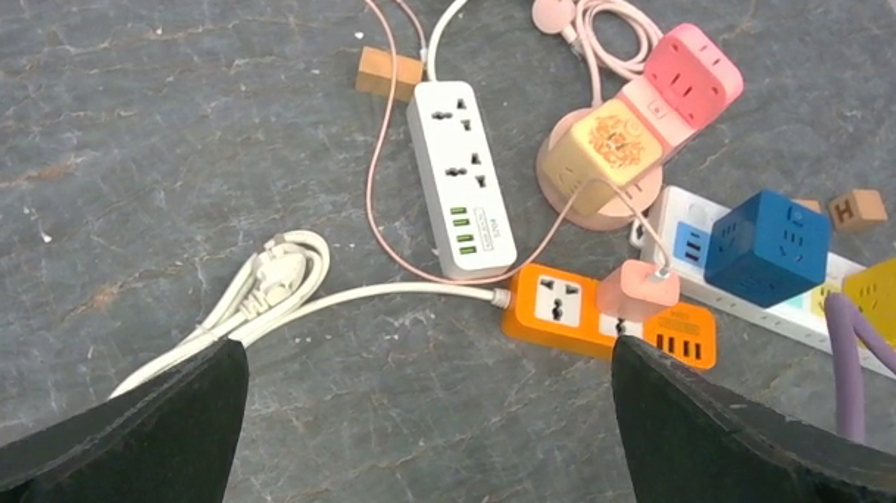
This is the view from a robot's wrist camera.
**Question:** How long is a straight line from the fingertips to the pink plug at (x=639, y=289) (centimeters)? Roughly is fine.
**Answer:** 31

**Question:** how far the white socket strip at (x=474, y=243) from gripper fingers
Measure in centimeters. Roughly is fine.
**Answer:** 31

**Question:** lateral offset of the orange socket strip at (x=552, y=316) from the gripper fingers (centimeters)? Roughly is fine. Count left as positive.
**Answer:** -9

**Question:** In the direction the fingers point, how far is the orange socket strip at (x=552, y=316) ahead of the jaws (centimeters)? Roughly is fine.
**Answer:** 18

